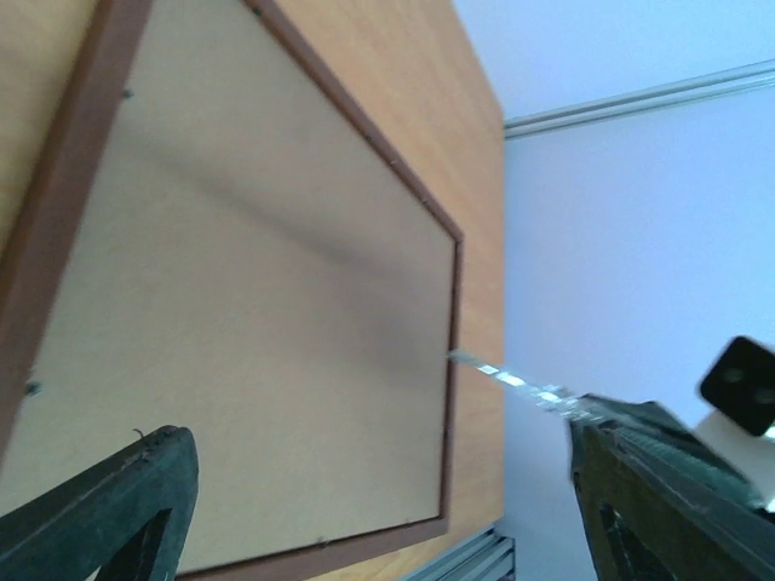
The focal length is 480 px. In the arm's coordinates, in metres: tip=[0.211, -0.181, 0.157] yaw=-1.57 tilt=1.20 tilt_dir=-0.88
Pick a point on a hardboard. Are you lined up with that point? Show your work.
Hardboard: at (254, 299)
Spot straight below the gripper: (4, 415)
Gap right in the image: about 0.116 m
Gap up in the image: about 0.057 m
Image right, in the arm's axes = (cos(yaw), sin(yaw)) = (cos(-1.57), sin(-1.57)) = (0.001, -1.000)
Image up, in the arm's axes = (-sin(yaw), cos(yaw)) = (1.000, 0.001)
Move = gap right * image right + gap up * image up = 0.116 * (0.001, -1.000) + 0.057 * (1.000, 0.001) = (0.057, -0.116) m
New position = tip + move = (0.211, -0.181) + (0.057, -0.116) = (0.268, -0.297) m
Distance to move = sqrt(0.057^2 + (-0.116)^2) = 0.129 m
Lined up (within 0.02 m)? 0.129 >= 0.02, so no
